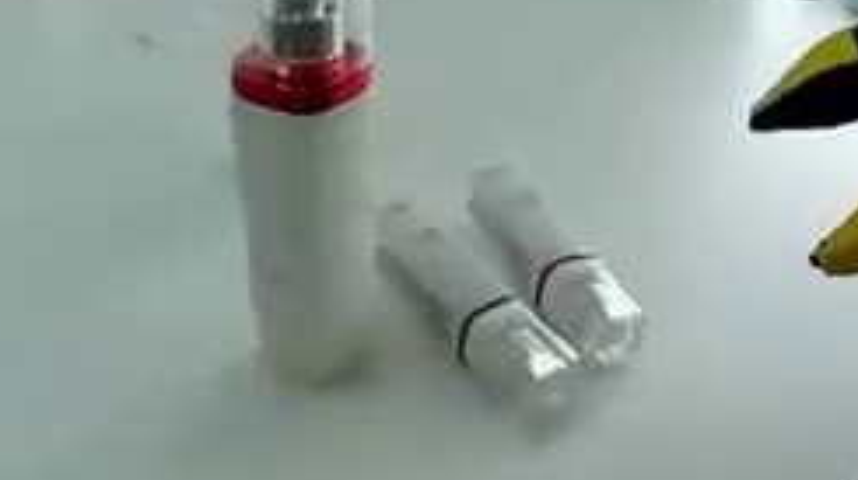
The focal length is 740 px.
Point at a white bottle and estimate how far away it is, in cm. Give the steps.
Pixel: (306, 68)
Edges: (236, 160), (366, 158)
Size in the image = √((366 − 236)² + (160 − 158)²) = 130 px
Actual size ≈ 4.2 cm
Distance from the camera = focal length × actual size ÷ size in the image = 740 × 4.2 ÷ 130 = 23.9 cm
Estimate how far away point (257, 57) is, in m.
0.224
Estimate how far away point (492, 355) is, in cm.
27.7
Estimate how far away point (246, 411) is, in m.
0.274
